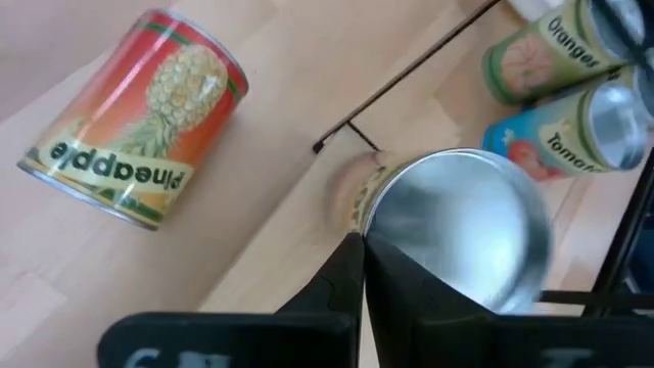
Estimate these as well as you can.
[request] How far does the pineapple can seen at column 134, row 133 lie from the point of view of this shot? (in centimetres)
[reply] 15.0 cm
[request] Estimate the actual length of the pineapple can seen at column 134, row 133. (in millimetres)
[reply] 98 mm
